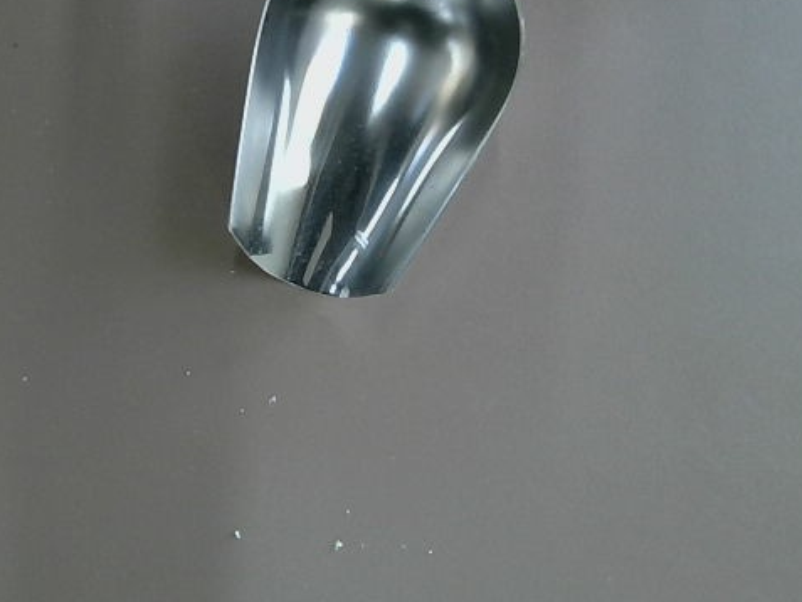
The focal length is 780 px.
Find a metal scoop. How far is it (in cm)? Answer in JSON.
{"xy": [374, 150], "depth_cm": 30.5}
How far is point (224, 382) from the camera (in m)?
0.321
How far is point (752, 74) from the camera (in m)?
0.332
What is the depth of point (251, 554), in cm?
31.6
